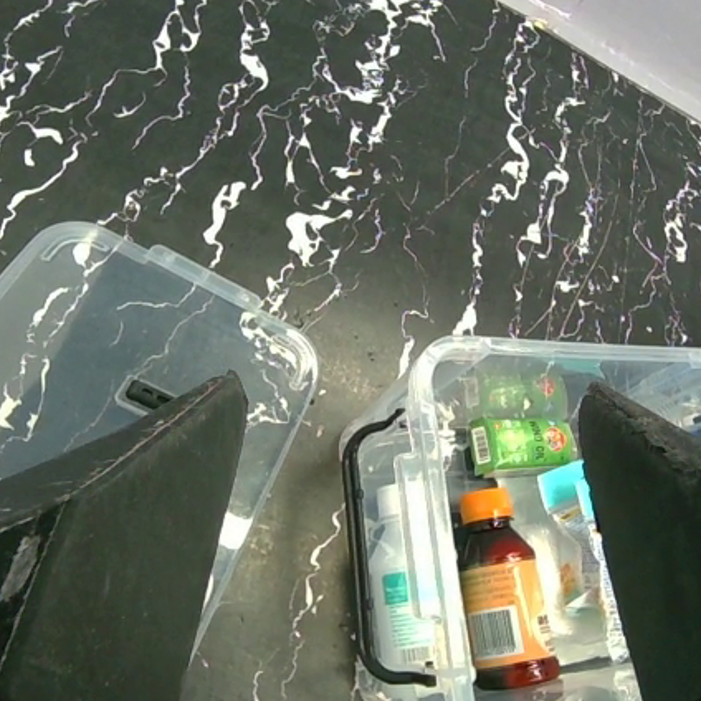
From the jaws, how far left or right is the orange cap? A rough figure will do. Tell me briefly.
My estimate is 4 cm to the right.

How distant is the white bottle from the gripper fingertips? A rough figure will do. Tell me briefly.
The gap is 21 cm.

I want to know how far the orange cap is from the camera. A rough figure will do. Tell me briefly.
I'd estimate 36 cm.

